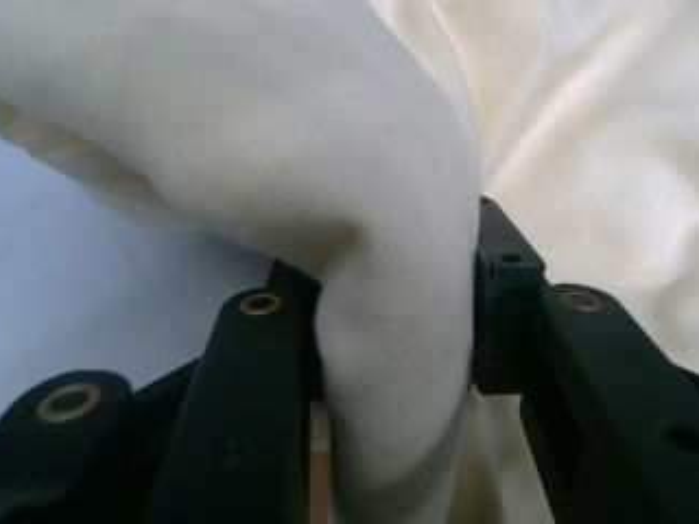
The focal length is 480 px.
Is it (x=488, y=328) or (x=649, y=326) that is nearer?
(x=488, y=328)

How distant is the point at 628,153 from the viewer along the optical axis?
13.2cm

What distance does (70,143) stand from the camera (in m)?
0.083

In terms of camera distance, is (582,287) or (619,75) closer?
(582,287)

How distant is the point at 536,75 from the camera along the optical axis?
0.136 metres

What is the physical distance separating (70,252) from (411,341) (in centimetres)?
8.7

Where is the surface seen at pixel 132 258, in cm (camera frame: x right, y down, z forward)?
(-5.1, -0.1, 11.5)

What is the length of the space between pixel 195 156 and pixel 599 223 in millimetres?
104

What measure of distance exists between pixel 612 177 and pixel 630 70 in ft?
0.136

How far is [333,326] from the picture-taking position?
0.071m

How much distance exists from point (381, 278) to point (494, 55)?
0.321 ft

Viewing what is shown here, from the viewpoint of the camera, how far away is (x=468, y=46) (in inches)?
5.30

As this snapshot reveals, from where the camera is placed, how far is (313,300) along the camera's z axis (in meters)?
0.087

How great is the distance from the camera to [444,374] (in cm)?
7.2

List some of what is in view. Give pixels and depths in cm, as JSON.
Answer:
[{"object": "cloth", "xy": [378, 164], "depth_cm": 7.2}]

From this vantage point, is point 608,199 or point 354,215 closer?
point 354,215

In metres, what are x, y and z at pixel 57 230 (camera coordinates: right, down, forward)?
(-0.068, -0.007, 0.114)

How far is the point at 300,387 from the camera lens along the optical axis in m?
0.064
